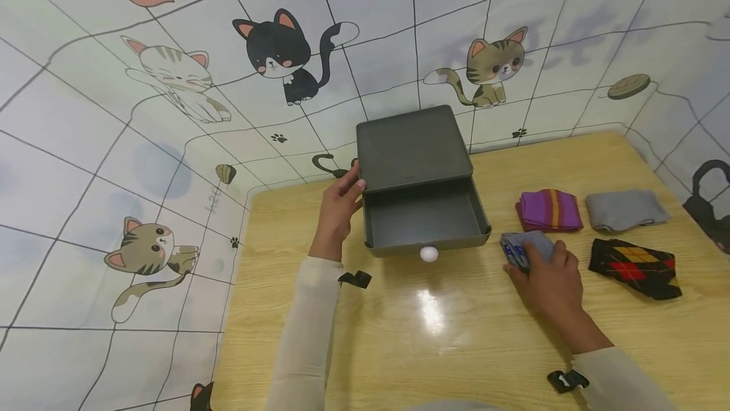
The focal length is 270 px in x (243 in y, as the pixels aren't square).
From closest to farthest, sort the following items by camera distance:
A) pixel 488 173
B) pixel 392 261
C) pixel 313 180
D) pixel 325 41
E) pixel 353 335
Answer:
pixel 325 41, pixel 353 335, pixel 392 261, pixel 488 173, pixel 313 180

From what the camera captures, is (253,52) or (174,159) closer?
(253,52)

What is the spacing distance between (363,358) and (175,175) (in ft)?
1.838

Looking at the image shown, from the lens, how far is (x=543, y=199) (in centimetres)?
57.6

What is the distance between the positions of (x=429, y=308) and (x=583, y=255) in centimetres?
32.7

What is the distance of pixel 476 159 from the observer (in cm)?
74.6

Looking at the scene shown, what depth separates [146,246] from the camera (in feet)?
1.568

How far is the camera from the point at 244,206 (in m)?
0.776

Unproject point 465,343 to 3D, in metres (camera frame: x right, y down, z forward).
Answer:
(0.195, 0.282, 0.502)

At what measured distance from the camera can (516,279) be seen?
0.510m

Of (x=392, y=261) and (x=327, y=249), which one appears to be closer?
(x=327, y=249)

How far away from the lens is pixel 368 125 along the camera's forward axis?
57.1cm

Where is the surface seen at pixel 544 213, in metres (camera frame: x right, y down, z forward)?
(0.382, 0.016, 0.561)

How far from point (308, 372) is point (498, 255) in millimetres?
435

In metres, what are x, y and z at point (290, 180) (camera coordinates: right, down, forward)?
(-0.206, -0.087, 0.797)

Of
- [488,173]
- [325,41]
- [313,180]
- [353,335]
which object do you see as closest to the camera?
[325,41]

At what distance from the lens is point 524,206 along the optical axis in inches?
22.87

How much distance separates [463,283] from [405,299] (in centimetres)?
12.6

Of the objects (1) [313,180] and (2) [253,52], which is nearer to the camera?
(2) [253,52]

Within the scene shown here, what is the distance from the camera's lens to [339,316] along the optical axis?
58.6 cm

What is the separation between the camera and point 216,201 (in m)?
0.668

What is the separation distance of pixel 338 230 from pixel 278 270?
30.6 centimetres

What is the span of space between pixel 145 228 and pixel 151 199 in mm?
62
